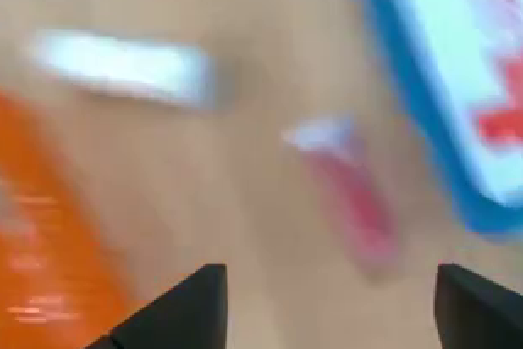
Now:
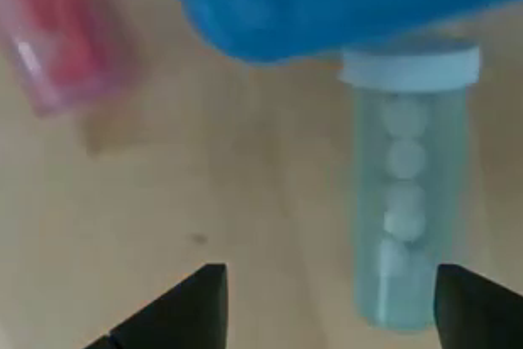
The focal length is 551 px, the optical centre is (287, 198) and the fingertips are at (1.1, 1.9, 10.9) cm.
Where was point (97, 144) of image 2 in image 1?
[377, 282]
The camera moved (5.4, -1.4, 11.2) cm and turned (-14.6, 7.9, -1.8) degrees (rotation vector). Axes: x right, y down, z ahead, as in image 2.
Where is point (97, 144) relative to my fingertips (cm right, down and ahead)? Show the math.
In image 1: (377, 282)
Lens distortion: small
Corrected for the turn = (377, 282) rotated by (14.6, -7.9, 1.8) degrees = (299, 142)
Disparity in x = 299 - 97 = 202 px
Pixels from centre = 299 - 287 = 12 px
Depth = (focal length * move right - pixels from centre * move ahead) / disparity = (551 * 5.4 - 12 * 11.2) / 202 = (2975.4 - 134.4) / 202 = 2841 / 202 = 14.1 cm
Right of the camera = (x - centre x) * depth / focal length = (97 - 287) * 14.1 / 551 = -4.9 cm
Down from the camera = (y - centre y) * depth / focal length = (144 - 198) * 14.1 / 551 = -1.4 cm
Offset = (right, down, depth) - fingertips = (-4.9, -1.4, 14.1) - (1.1, 1.9, 10.9) = (-6.0, -3.3, 3.2) cm
Is that point where the fingertips would close? no
